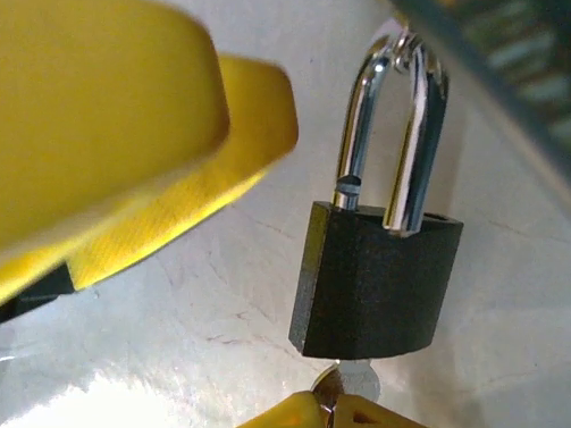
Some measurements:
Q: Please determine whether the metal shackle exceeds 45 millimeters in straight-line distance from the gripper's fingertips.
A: Yep
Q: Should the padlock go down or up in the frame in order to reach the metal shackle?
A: up
